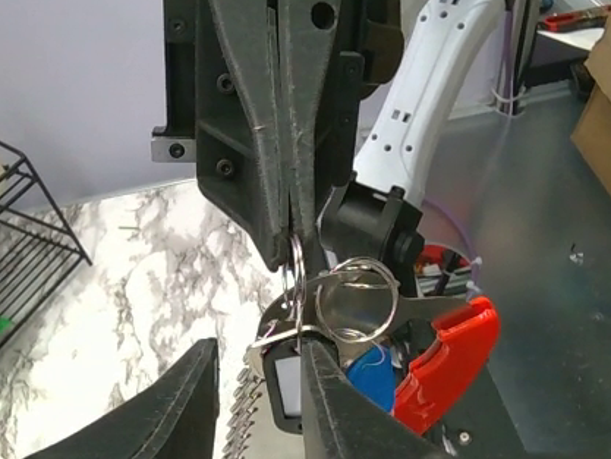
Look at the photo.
true distance the glossy red tag located at column 450, row 358 to the spot at pixel column 509, row 201: 53.9 cm
camera depth of the glossy red tag located at column 450, row 358: 20.0 cm
3D distance between the spot at pixel column 421, row 116 and the spot at pixel column 523, row 188: 26.9 cm
